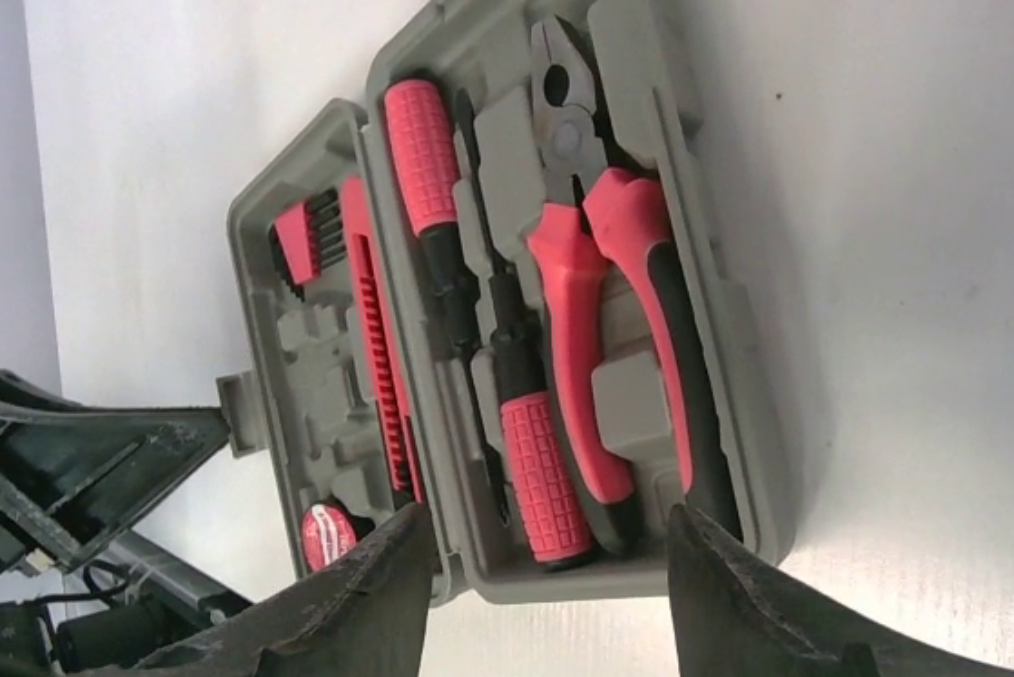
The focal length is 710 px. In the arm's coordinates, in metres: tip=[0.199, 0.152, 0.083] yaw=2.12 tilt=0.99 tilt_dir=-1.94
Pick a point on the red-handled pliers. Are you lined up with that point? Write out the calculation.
Red-handled pliers: pixel (626, 207)
Where the gripper would land if lowered straight down: (685, 474)
Offset right in the picture ≈ -0.021 m
Offset up in the picture ≈ 0.071 m
Picture right, in the arm's axes = (cos(yaw), sin(yaw)) = (cos(2.12), sin(2.12)) = (-0.522, 0.853)
Picture up, in the arm's axes = (-sin(yaw), cos(yaw)) = (-0.853, -0.522)
Move = offset right × picture right + offset up × picture up = -0.021 × (-0.522, 0.853) + 0.071 × (-0.853, -0.522) = (-0.050, -0.055) m
New position = tip + move = (0.199, 0.152) + (-0.050, -0.055) = (0.149, 0.097) m
Length of the move = √((-0.050)² + (-0.055)²) = 0.074 m
Lined up (within 0.02 m)? 0.074 ≥ 0.02, so no
